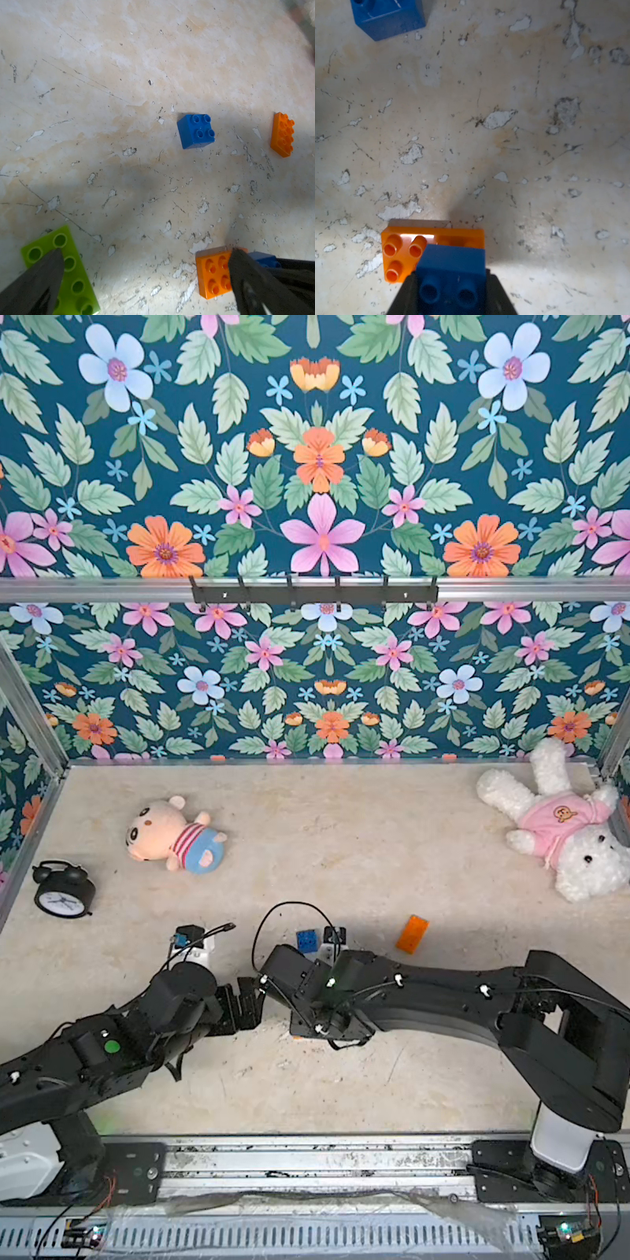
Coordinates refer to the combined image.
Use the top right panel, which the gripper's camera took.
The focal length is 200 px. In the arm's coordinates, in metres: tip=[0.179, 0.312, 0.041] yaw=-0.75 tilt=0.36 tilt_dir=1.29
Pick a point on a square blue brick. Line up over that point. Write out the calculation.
Square blue brick: at (452, 295)
Going straight down, the gripper lands at: (445, 286)
Gap right in the image ≈ 0.004 m
Gap up in the image ≈ 0.006 m (measured parallel to the ground, though from here the point appears below the landing spot)
Image right, in the arm's axes = (cos(yaw), sin(yaw)) = (cos(-0.75), sin(-0.75)) = (0.732, -0.682)
Image up, in the arm's axes = (-sin(yaw), cos(yaw)) = (0.682, 0.732)
Move = gap right × image right + gap up × image up = 0.004 × (0.732, -0.682) + 0.006 × (0.682, 0.732) = (0.007, 0.002) m
Goal = tip + move = (0.179, 0.312) + (0.007, 0.002) = (0.186, 0.314) m
Distance to move = √(0.007² + 0.002²) = 0.007 m
Lined up to begin with (within 0.02 m)? 0.007 < 0.02, so yes
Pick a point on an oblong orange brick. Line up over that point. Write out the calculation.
Oblong orange brick: at (398, 254)
Going straight down, the gripper lands at: (445, 286)
Gap right in the image ≈ -0.032 m
Gap up in the image ≈ 0.002 m
Image right, in the arm's axes = (cos(yaw), sin(yaw)) = (cos(-0.75), sin(-0.75)) = (0.732, -0.682)
Image up, in the arm's axes = (-sin(yaw), cos(yaw)) = (0.682, 0.732)
Move = gap right × image right + gap up × image up = -0.032 × (0.732, -0.682) + 0.002 × (0.682, 0.732) = (-0.022, 0.023) m
Goal = tip + move = (0.179, 0.312) + (-0.022, 0.023) = (0.157, 0.335) m
Distance to move = √((-0.022)² + 0.023²) = 0.032 m
Lined up to begin with (within 0.02 m)? 0.032 ≥ 0.02, so no
